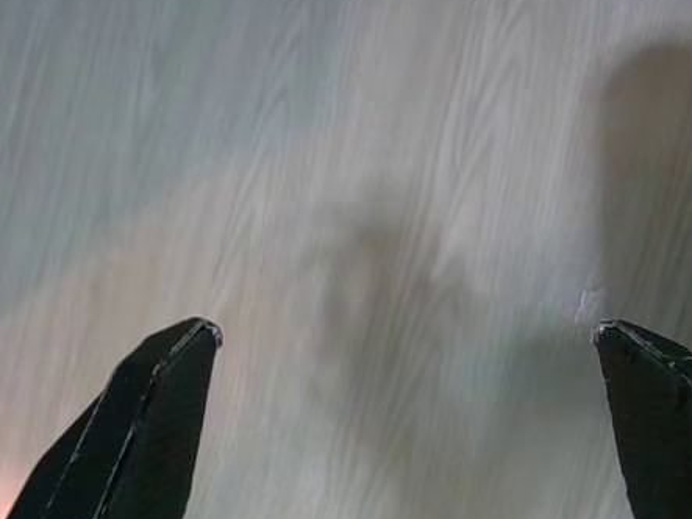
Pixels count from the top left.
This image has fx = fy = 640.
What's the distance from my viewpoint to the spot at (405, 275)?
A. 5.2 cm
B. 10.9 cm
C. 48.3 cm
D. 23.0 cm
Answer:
C. 48.3 cm
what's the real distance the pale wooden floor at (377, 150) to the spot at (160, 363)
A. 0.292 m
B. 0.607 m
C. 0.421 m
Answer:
C. 0.421 m
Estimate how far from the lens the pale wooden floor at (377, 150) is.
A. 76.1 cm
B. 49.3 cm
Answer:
B. 49.3 cm
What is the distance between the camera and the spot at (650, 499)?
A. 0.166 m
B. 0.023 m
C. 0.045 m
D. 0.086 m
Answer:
D. 0.086 m
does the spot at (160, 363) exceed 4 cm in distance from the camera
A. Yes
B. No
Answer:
A. Yes
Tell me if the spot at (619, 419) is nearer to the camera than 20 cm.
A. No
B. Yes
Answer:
B. Yes
